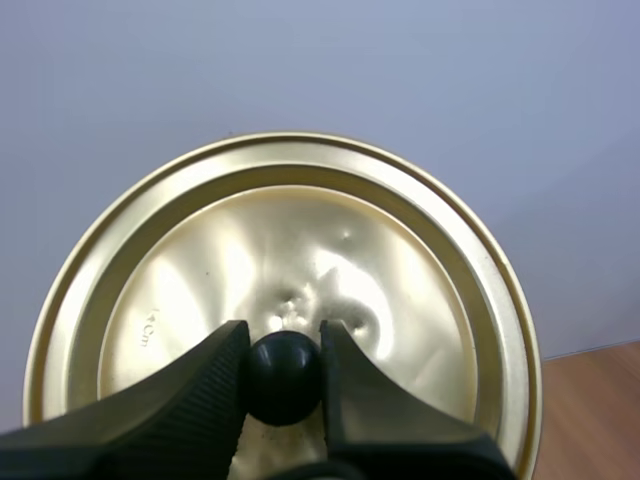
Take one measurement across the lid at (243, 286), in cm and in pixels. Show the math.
Actual size ≈ 16.4 cm
Endpoints: (63, 267), (529, 317)
Size in pixels = √((529 − 63)² + (317 − 267)²) = 469 px
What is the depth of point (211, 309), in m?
0.145
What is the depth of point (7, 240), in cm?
26.3
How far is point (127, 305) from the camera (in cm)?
14.6
